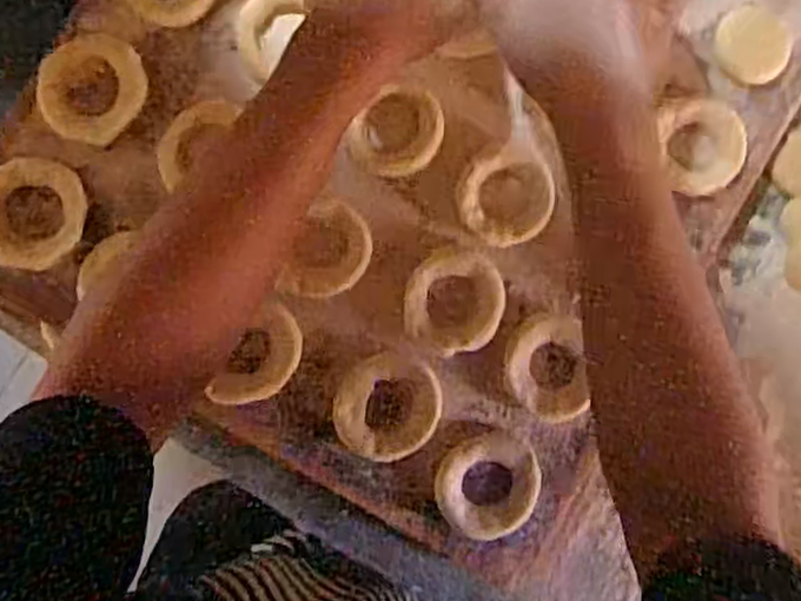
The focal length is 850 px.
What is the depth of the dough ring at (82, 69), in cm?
51.5
